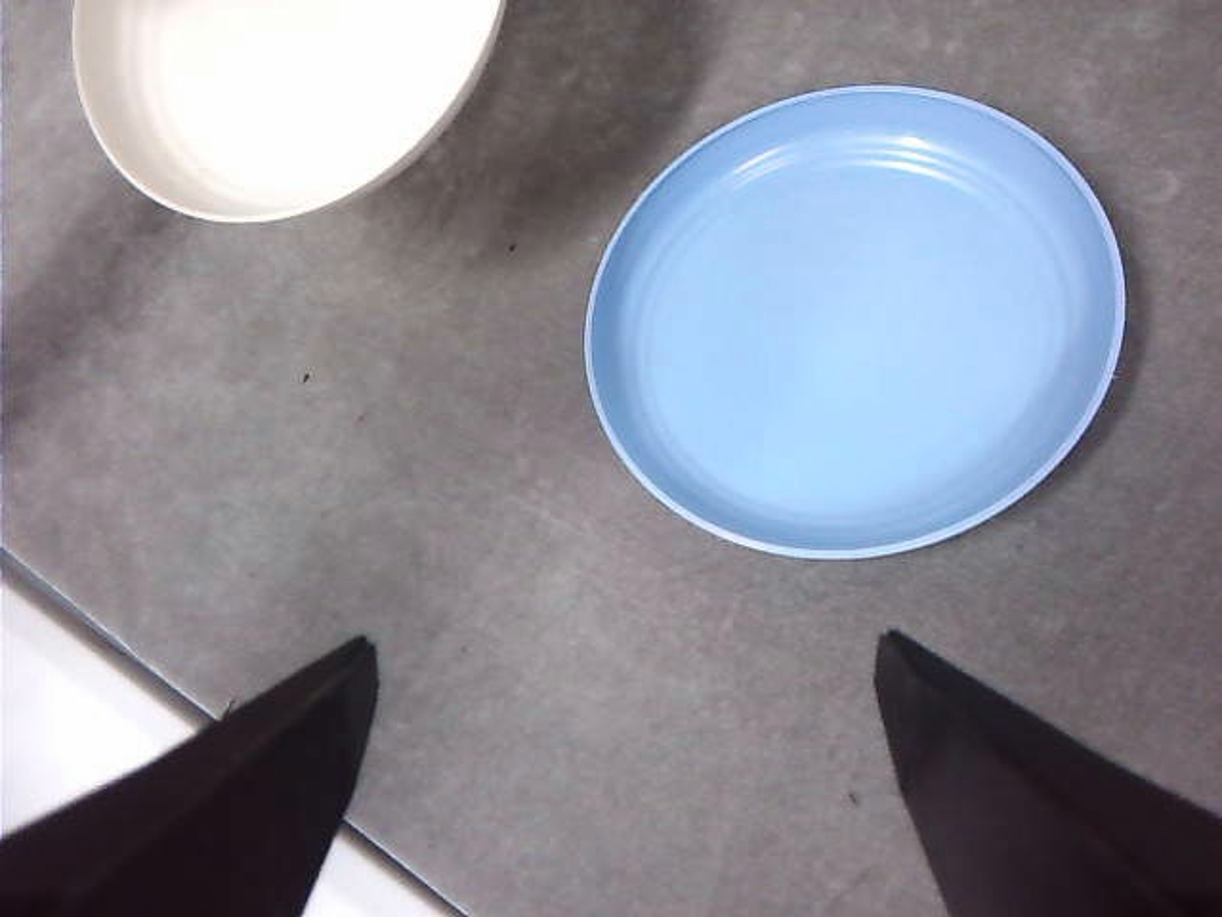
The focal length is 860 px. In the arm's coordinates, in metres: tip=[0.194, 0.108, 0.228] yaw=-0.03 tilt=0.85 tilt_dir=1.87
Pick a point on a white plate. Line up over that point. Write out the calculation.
White plate: pixel (287, 96)
Going straight down, the gripper lands at: (827, 768)
Offset right in the picture: about -0.197 m
Offset up in the picture: about 0.274 m
Picture right, in the arm's axes = (cos(yaw), sin(yaw)) = (cos(-0.03), sin(-0.03)) = (1.000, -0.030)
Picture up, in the arm's axes = (-sin(yaw), cos(yaw)) = (0.030, 1.000)
Move = offset right * picture right + offset up * picture up = -0.197 * (1.000, -0.030) + 0.274 * (0.030, 1.000) = (-0.189, 0.280) m
New position = tip + move = (0.194, 0.108) + (-0.189, 0.280) = (0.005, 0.388) m
Length of the move = sqrt((-0.189)^2 + 0.280^2) = 0.338 m
Already lined up (within 0.02 m)? 0.338 >= 0.02, so no
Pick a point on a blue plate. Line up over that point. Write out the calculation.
Blue plate: pixel (856, 321)
Going straight down, the gripper lands at: (827, 768)
Offset right in the picture: about 0.028 m
Offset up in the picture: about 0.169 m
Picture right, in the arm's axes = (cos(yaw), sin(yaw)) = (cos(-0.03), sin(-0.03)) = (1.000, -0.030)
Picture up, in the arm's axes = (-sin(yaw), cos(yaw)) = (0.030, 1.000)
Move = offset right * picture right + offset up * picture up = 0.028 * (1.000, -0.030) + 0.169 * (0.030, 1.000) = (0.033, 0.168) m
New position = tip + move = (0.194, 0.108) + (0.033, 0.168) = (0.227, 0.276) m
Length of the move = sqrt(0.033^2 + 0.168^2) = 0.171 m
Already lined up (within 0.02 m)? 0.171 >= 0.02, so no
